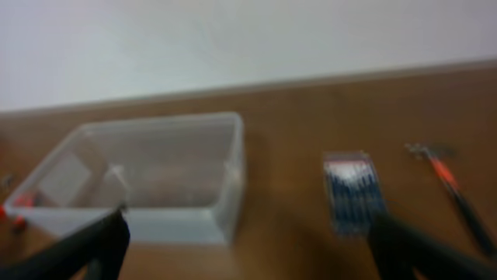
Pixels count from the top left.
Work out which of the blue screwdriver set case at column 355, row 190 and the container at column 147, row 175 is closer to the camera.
the blue screwdriver set case
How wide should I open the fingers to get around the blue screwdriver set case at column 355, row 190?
7.5 cm
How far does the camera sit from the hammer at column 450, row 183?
35.0 cm
